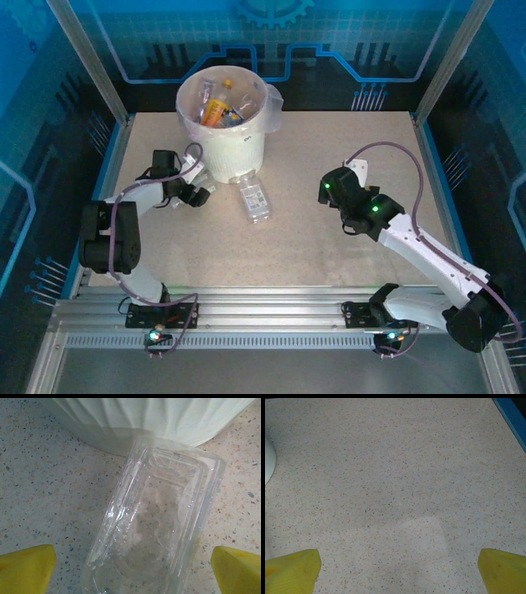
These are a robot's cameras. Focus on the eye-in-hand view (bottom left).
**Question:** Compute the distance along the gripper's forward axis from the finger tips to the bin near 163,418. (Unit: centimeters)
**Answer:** 2.5

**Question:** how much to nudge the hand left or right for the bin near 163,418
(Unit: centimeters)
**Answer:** right by 1.6

